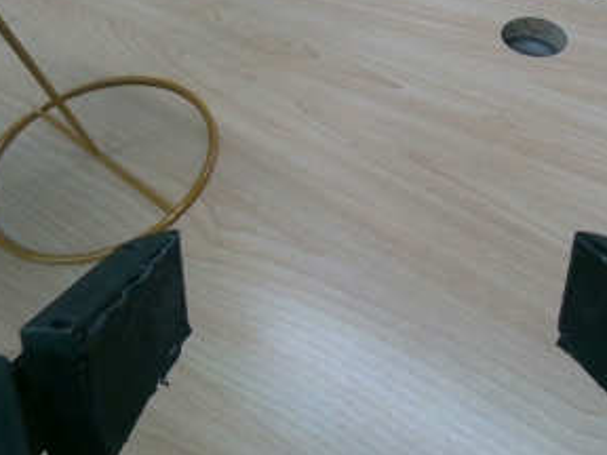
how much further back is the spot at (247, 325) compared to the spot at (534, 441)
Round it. 4 cm
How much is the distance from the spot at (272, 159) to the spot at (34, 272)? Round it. 15 cm
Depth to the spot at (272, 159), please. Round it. 30 cm
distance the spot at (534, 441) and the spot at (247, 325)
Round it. 15 cm
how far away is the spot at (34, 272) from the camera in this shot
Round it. 27 cm
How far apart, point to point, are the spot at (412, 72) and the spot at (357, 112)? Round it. 6 cm
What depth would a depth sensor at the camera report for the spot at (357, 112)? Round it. 32 cm
